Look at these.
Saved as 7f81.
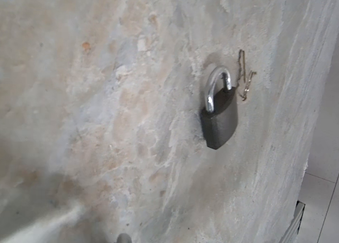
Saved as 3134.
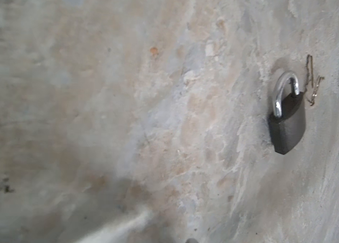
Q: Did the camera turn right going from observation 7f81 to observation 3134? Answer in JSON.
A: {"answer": "no"}
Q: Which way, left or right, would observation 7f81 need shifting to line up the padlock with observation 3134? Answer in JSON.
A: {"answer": "right"}
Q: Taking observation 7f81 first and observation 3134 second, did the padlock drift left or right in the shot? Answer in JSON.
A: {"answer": "right"}
